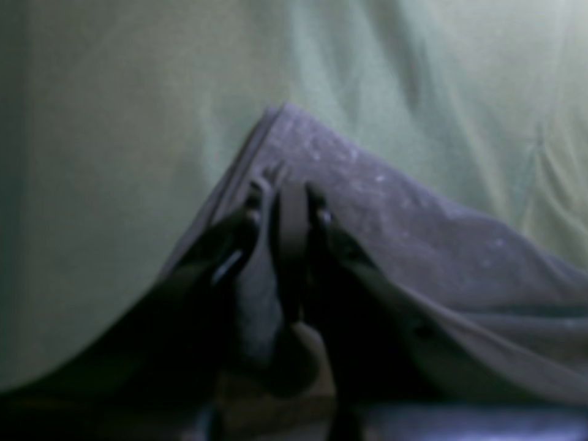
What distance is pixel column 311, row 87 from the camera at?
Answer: The camera sees pixel column 311, row 87 at a depth of 7.5 in.
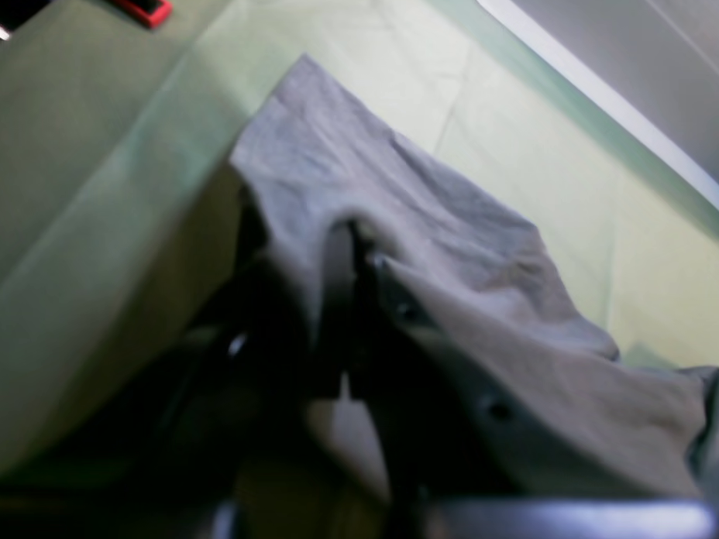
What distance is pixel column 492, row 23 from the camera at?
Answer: The camera sees pixel column 492, row 23 at a depth of 22.9 in.
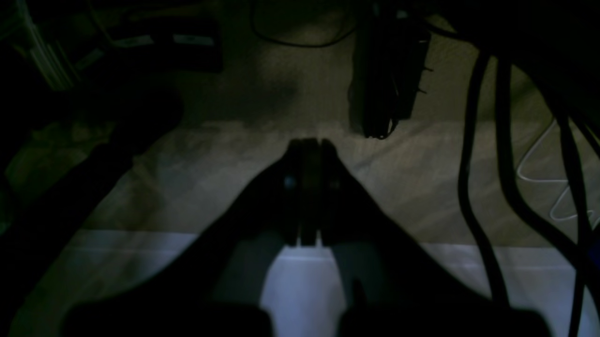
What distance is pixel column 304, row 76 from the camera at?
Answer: The camera sees pixel column 304, row 76 at a depth of 16.1 in.
